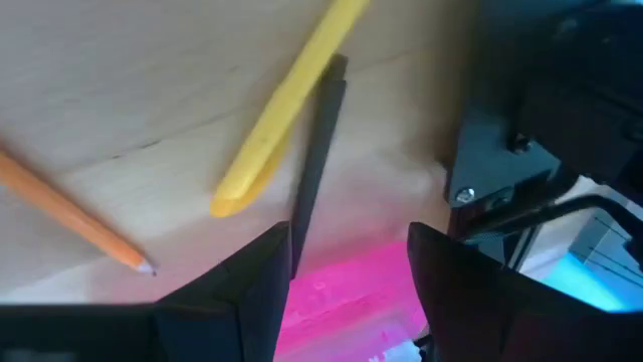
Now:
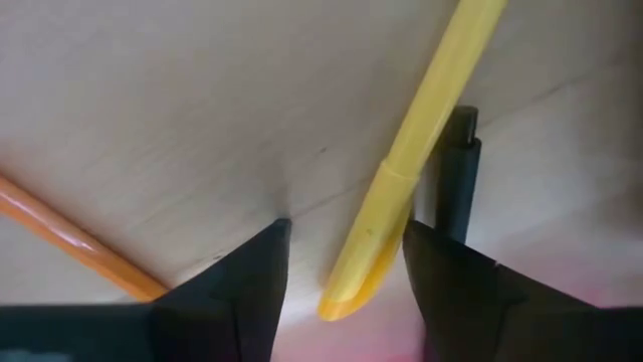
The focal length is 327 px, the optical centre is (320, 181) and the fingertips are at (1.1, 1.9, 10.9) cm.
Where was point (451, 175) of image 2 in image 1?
[325, 104]
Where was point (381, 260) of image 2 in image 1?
[264, 168]
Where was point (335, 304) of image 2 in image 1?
[227, 201]
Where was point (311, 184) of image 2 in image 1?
[216, 98]
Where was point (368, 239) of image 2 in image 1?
[260, 147]
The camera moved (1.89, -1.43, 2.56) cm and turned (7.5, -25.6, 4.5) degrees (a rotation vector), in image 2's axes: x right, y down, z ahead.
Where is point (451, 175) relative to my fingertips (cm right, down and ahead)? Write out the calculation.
Match in image 1: (325, 104)
Lens distortion: small
Without the rotation = (325, 104) rotated by (-7.5, 25.6, -4.5) degrees = (476, 136)
Shift in y = 136 - 175 = -39 px
Pixels from centre = 136 - 181 = -45 px
Depth = (focal length · move down - pixels from centre · move ahead) / shift = (327 · (-1.43) - (-45) · 2.56) / (-39) = (-467.61 - (-115.2)) / (-39) = -352.41 / (-39) = 9.0 cm
Right of the camera = (x - centre x) · depth / focal length = (451 - 320) · 9.0 / 327 = 3.6 cm
Down from the camera = (y - centre y) · depth / focal length = (175 - 181) · 9.0 / 327 = -0.2 cm
From the fingertips = (right, down, depth) - fingertips = (3.6, -0.2, 9.0) - (1.1, 1.9, 10.9) = (2.5, -2.1, -1.9) cm
Is that point where the fingertips would close? no
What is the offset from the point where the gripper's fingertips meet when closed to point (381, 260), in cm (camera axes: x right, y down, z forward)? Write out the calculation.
Match in image 1: (264, 168)
Lens distortion: small
Without the rotation = (264, 168) rotated by (-7.5, 25.6, -4.5) degrees = (414, 210)
Shift in y = 210 - 260 = -50 px
Pixels from centre = 210 - 181 = 29 px
Depth = (focal length · move down - pixels from centre · move ahead) / shift = (327 · (-1.43) - 29 · 2.56) / (-50) = (-467.61 - 74.24) / (-50) = -541.85 / (-50) = 10.8 cm
Right of the camera = (x - centre x) · depth / focal length = (381 - 320) · 10.8 / 327 = 2.0 cm
Down from the camera = (y - centre y) · depth / focal length = (260 - 181) · 10.8 / 327 = 2.6 cm
From the fingertips = (right, down, depth) - fingertips = (2.0, 2.6, 10.8) - (1.1, 1.9, 10.9) = (0.9, 0.7, -0.1) cm
Is that point where the fingertips would close? yes
